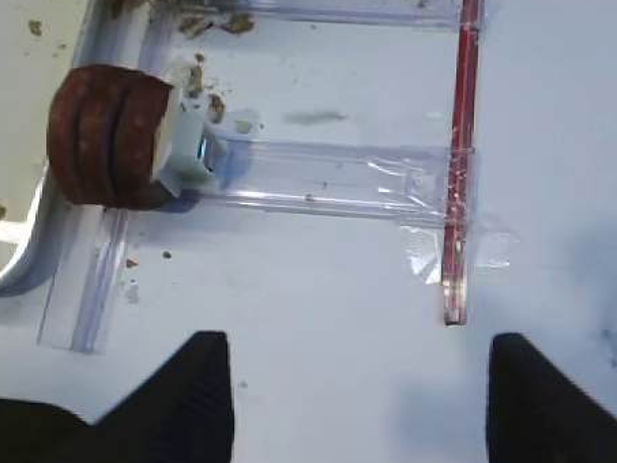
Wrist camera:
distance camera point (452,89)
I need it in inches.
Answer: 13.1 inches
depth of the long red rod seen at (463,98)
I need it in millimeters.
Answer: 331 millimeters
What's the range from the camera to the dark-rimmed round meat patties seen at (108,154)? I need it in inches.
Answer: 11.2 inches
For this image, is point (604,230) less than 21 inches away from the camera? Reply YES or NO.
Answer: YES
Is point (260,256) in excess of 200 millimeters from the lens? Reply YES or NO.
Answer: YES
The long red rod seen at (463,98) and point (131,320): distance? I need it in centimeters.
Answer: 19.4 centimeters
